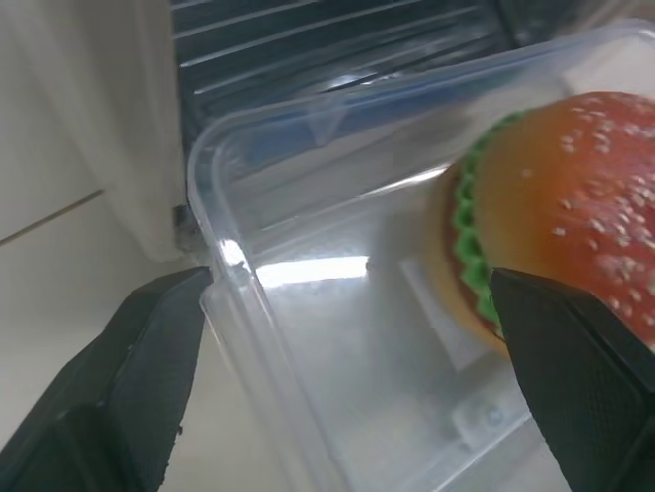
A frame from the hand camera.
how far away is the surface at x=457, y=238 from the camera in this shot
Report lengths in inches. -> 6.2in.
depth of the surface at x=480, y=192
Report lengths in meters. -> 0.151m.
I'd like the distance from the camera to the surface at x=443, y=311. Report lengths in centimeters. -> 18.6cm.
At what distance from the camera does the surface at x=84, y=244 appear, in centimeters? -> 16.0cm.
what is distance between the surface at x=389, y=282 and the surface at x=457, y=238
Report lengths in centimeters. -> 4.0cm.
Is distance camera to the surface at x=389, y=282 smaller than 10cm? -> Nope.
